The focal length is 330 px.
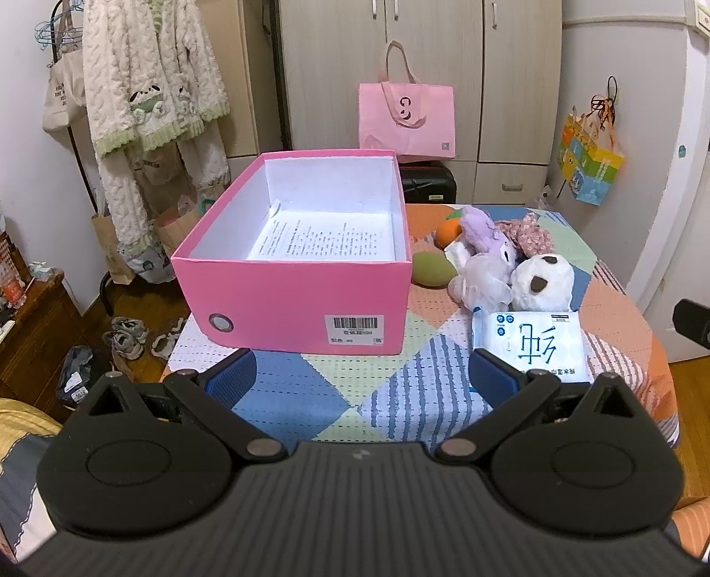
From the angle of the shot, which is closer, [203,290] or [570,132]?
[203,290]

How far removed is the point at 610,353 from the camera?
285mm

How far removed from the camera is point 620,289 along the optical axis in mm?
372

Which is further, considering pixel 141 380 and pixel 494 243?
pixel 141 380

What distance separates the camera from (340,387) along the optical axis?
0.930 ft

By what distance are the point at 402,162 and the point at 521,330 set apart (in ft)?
2.894

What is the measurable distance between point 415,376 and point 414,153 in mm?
874

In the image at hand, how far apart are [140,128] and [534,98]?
1.366 m

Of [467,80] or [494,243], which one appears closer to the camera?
[494,243]

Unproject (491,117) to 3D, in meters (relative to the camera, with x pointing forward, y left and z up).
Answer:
(1.081, -0.502, 0.589)

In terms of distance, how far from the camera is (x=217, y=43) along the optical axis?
3.116 feet

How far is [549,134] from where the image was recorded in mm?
1113

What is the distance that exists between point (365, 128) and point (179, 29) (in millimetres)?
754

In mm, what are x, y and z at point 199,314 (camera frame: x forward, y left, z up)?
(292, 152, -39)

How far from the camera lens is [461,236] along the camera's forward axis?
0.399 meters

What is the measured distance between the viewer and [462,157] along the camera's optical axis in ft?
3.879

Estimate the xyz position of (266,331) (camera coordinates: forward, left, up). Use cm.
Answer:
(29.8, 8.6, -5.4)

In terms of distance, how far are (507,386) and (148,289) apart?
1.726m

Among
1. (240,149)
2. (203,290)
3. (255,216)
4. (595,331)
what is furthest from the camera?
(240,149)

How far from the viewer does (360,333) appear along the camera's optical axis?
0.950ft

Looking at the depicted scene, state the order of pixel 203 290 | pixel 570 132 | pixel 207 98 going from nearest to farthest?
pixel 203 290
pixel 570 132
pixel 207 98

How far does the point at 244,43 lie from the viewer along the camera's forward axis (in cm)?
97.1

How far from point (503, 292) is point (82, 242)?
63.69 inches
